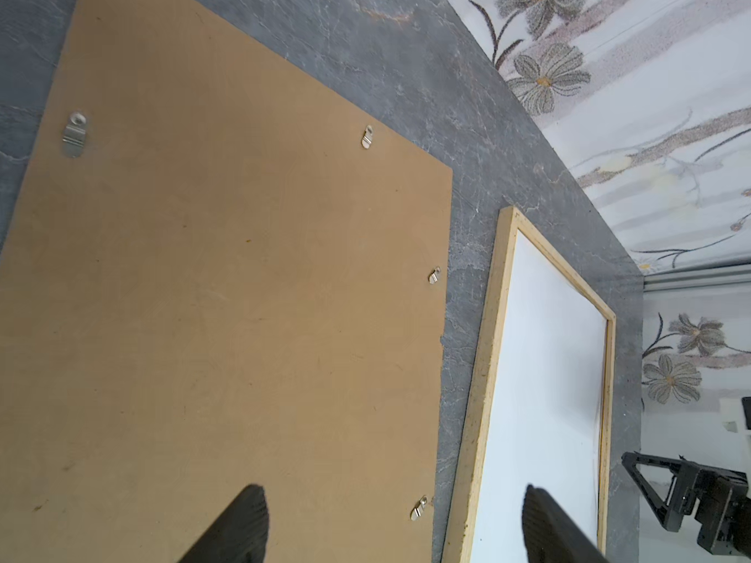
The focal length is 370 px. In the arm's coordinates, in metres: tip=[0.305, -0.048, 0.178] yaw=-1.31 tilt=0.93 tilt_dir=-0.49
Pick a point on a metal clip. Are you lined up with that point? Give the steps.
Metal clip: at (73, 137)
Spot straight below the gripper: (198, 423)
Error right in the picture: about -0.069 m
Error up in the picture: about 0.140 m
Picture right, in the arm's axes = (cos(yaw), sin(yaw)) = (cos(-1.31), sin(-1.31)) = (0.258, -0.966)
Picture up, in the arm's axes = (-sin(yaw), cos(yaw)) = (0.966, 0.258)
Move = error right * picture right + error up * picture up = -0.069 * (0.258, -0.966) + 0.140 * (0.966, 0.258) = (0.117, 0.103) m
Target = tip + move = (0.305, -0.048) + (0.117, 0.103) = (0.422, 0.055) m
Length of the move = sqrt(0.117^2 + 0.103^2) = 0.156 m
Lined up (within 0.02 m)? 0.156 >= 0.02, so no
